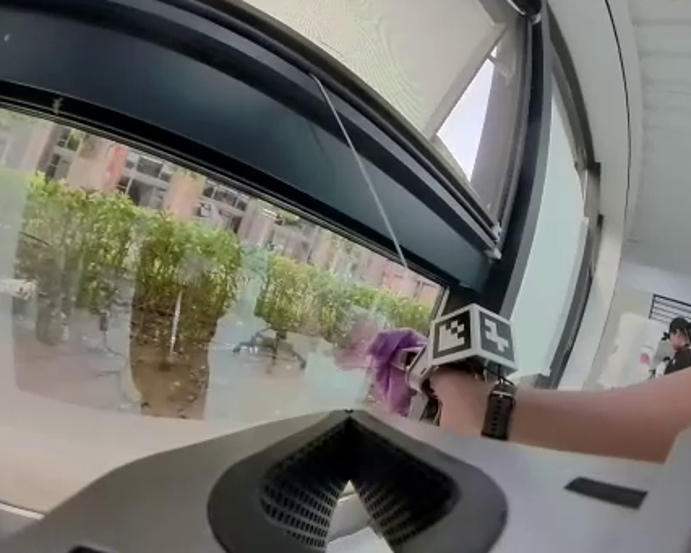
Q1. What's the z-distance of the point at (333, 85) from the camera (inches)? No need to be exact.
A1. about 7 inches

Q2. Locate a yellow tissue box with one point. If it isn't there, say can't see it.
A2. can't see it

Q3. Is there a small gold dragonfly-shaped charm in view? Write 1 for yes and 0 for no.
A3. 0

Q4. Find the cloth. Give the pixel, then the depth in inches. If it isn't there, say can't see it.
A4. (385, 362), 16 inches

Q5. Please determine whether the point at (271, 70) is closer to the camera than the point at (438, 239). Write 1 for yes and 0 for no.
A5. 1

